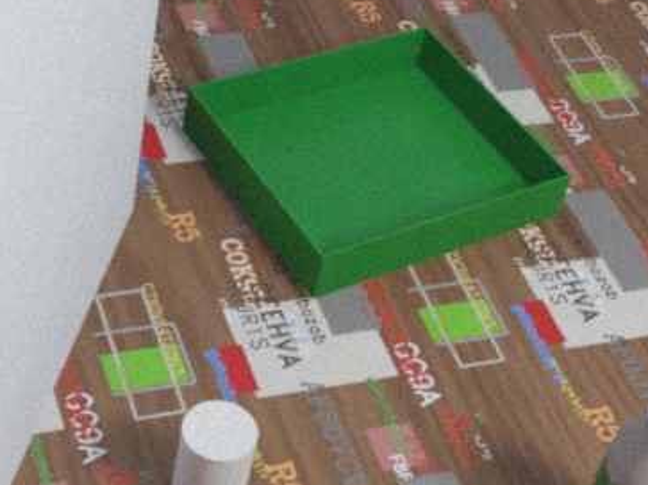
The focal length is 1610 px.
[INFO] the tray at pixel x=372, y=157 distance from lens (inches): 48
[INFO] the cylinder at pixel x=213, y=462 camera range (inches): 36
[INFO] estimated depth of pixel x=434, y=223 (inches): 44
[INFO] lens-to-pixel x=218, y=82 distance (inches): 47
[INFO] point-to-point distance the tray at pixel x=372, y=157–the cylinder at pixel x=213, y=462 (inches): 14
[INFO] sensor-to-pixel x=557, y=309 distance (inches): 45
[INFO] point-to-point distance pixel x=473, y=434–pixel x=557, y=309 (inches): 5
